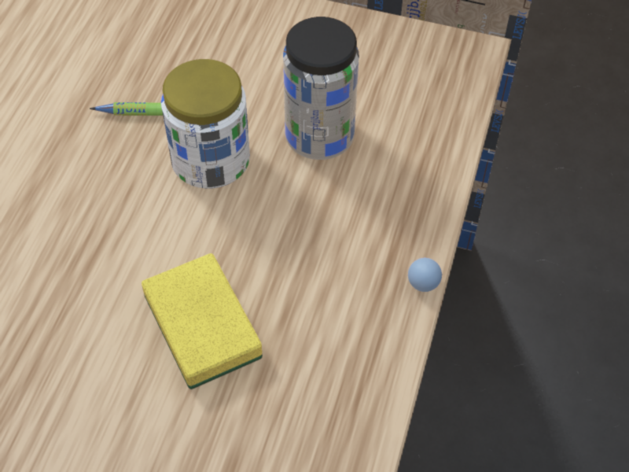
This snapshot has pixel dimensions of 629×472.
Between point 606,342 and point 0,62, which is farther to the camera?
point 606,342

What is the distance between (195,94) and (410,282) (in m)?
0.273

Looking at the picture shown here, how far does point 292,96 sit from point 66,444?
0.394 metres

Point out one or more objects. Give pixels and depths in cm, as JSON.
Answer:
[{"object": "ball", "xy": [424, 274], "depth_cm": 96.6}, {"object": "jar", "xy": [320, 87], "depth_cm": 98.4}]

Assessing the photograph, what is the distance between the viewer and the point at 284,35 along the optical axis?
118.8 centimetres

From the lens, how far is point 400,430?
0.908 meters

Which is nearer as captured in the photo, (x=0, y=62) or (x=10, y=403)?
(x=10, y=403)

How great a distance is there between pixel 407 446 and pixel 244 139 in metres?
0.768

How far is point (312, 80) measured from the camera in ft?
3.212

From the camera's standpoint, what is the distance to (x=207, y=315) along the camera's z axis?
0.944 meters

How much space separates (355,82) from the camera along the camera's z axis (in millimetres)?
1011

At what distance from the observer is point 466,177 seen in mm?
1071

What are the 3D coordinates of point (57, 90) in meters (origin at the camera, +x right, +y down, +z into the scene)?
(-0.285, -0.162, 1.136)

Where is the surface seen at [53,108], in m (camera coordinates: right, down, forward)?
(-0.285, -0.139, 1.120)

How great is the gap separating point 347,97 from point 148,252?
250mm

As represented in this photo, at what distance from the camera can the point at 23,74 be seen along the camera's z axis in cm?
114.9

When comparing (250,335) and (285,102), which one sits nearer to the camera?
(250,335)

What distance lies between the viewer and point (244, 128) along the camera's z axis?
1.017 metres
